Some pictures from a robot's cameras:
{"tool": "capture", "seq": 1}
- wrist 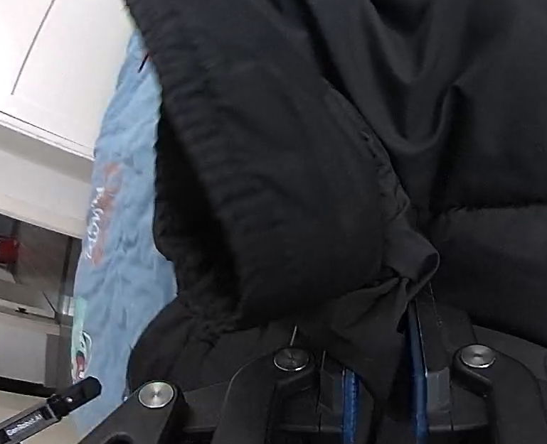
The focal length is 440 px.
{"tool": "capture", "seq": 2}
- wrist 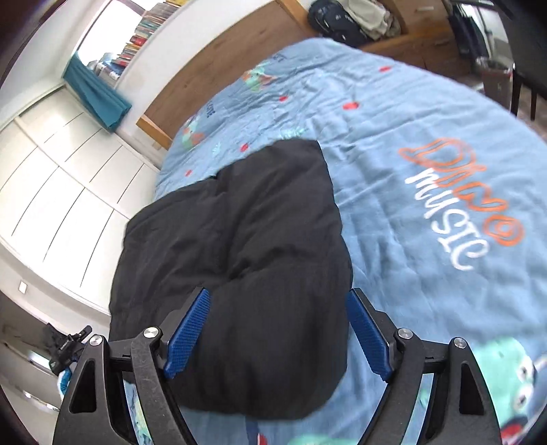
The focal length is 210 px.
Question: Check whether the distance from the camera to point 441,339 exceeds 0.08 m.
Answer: yep

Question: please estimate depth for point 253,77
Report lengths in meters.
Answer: 0.943

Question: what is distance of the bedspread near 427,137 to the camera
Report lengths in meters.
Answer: 0.245

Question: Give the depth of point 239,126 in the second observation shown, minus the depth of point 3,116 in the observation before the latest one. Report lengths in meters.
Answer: -0.164

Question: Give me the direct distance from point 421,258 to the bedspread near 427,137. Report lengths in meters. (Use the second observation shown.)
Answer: 0.205

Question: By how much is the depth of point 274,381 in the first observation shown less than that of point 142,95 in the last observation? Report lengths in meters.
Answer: 1.091

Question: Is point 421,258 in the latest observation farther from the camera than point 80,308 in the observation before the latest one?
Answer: nope

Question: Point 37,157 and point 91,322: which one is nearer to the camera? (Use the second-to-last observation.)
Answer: point 91,322

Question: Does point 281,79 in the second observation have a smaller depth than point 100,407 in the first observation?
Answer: nope

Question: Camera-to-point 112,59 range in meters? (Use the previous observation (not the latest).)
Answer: 1.191

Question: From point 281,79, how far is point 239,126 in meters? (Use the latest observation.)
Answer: 0.333

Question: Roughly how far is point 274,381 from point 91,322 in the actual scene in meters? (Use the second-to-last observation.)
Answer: 0.740

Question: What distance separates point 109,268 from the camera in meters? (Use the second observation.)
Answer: 1.024

